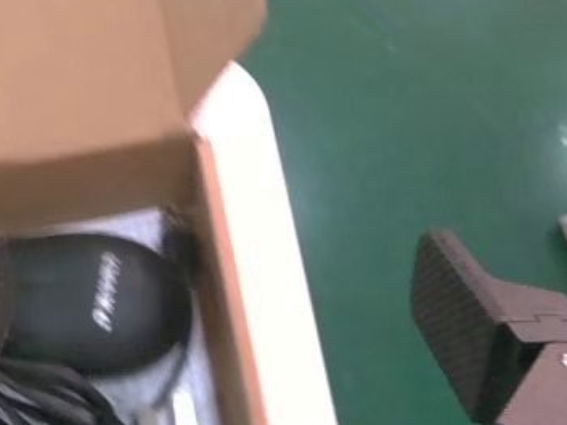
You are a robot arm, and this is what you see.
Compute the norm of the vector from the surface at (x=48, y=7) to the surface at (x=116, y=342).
about 5.7 inches
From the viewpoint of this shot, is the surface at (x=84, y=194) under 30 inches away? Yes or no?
yes
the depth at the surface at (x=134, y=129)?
about 10.8 inches
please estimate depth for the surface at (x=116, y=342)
about 10.1 inches
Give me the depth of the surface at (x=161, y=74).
about 11.2 inches
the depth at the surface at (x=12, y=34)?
about 11.0 inches
